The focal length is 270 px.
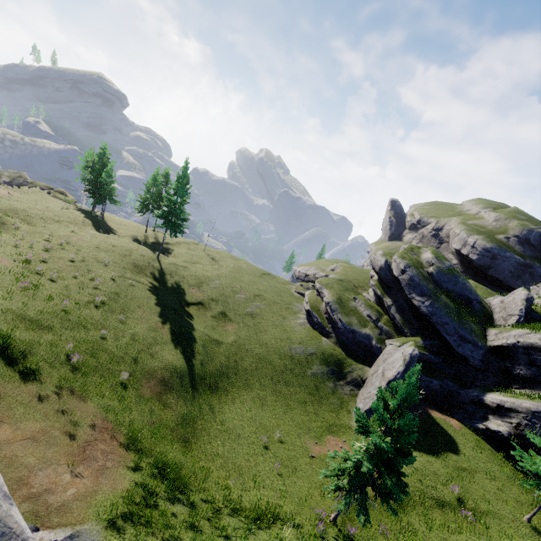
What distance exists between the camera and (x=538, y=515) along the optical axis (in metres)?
16.8

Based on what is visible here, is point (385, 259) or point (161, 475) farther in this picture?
point (385, 259)

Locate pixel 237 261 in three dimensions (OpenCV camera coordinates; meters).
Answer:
(-7.22, -1.92, 58.53)

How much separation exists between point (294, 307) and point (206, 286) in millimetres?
14053

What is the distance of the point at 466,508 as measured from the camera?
60.5ft

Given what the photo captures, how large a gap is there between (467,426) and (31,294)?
129 ft

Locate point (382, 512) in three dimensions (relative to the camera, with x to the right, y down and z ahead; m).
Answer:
(7.46, 16.13, 18.02)

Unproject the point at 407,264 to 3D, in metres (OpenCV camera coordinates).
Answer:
(17.16, -0.80, 34.00)

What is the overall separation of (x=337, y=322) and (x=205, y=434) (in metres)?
21.1

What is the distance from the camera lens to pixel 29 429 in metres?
12.0

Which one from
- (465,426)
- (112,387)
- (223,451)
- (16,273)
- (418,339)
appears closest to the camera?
(112,387)

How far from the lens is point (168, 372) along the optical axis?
2255 cm

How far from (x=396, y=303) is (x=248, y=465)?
26529mm

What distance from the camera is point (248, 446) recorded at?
2064cm

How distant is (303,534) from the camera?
14055mm

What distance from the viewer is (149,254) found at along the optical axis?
134ft

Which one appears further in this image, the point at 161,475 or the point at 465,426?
the point at 465,426

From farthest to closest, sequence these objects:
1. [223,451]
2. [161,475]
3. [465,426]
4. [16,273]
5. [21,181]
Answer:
[21,181] > [465,426] > [16,273] > [223,451] > [161,475]

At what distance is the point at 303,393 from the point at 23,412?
74.5 ft

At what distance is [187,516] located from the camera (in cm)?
1245

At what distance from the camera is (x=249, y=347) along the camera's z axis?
3191cm

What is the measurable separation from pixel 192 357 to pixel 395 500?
19038 millimetres
